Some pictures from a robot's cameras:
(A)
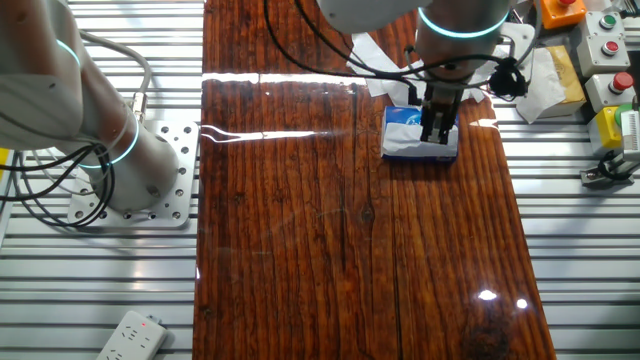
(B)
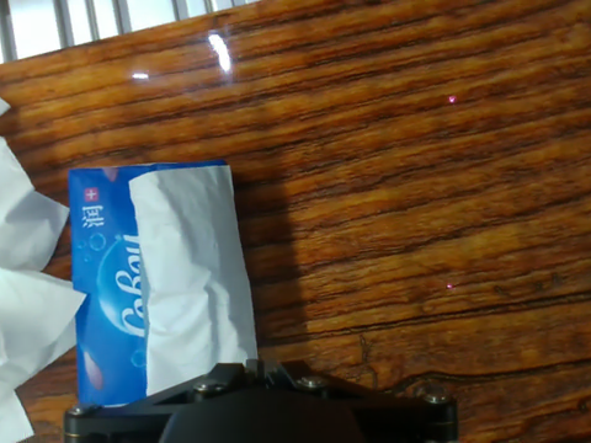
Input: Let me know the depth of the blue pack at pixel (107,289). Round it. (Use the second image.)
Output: ~13 in
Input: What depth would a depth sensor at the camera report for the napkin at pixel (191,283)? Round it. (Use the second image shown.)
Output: ~12 in
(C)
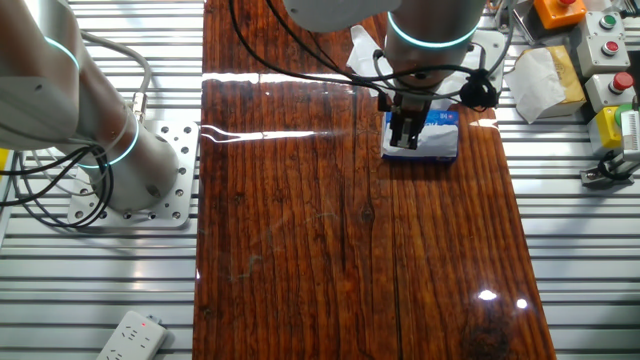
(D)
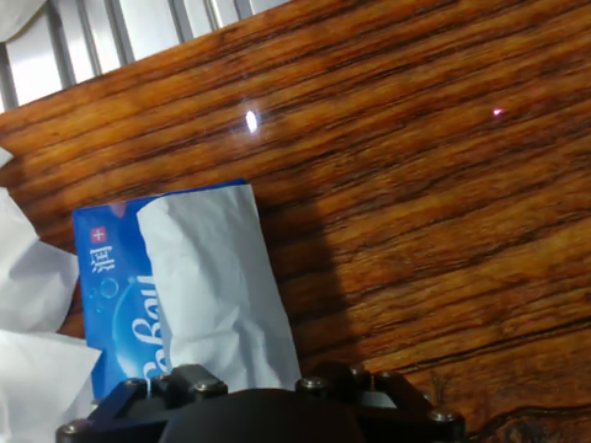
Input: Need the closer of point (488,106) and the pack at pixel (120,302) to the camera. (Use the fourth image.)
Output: The pack at pixel (120,302)
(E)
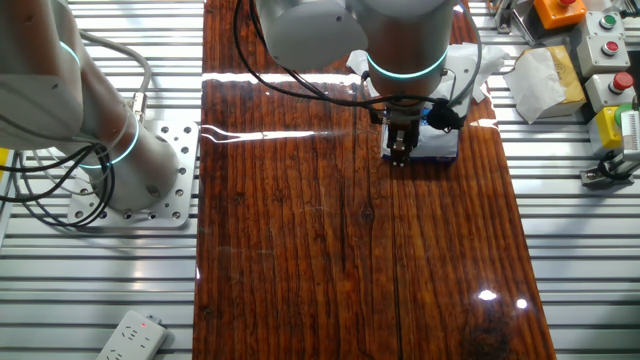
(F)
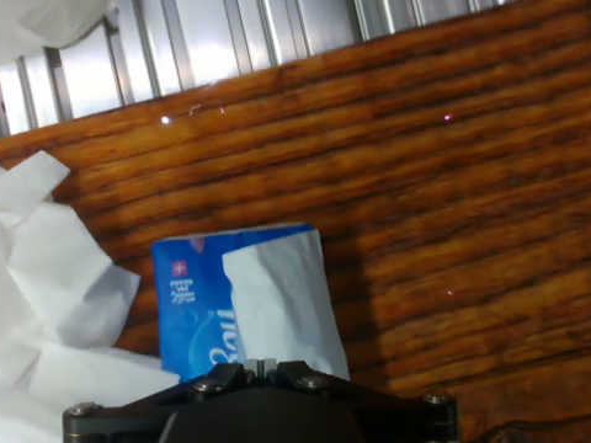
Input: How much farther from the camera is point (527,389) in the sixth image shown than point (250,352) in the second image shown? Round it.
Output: 2 in
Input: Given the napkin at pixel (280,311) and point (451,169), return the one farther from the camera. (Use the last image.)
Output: Point (451,169)
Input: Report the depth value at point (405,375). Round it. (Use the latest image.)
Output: ~14 in
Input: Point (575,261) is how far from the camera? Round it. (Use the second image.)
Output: ~15 in
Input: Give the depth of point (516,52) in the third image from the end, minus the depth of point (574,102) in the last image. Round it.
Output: -2 in
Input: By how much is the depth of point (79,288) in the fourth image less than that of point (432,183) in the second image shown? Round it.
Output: 2 in
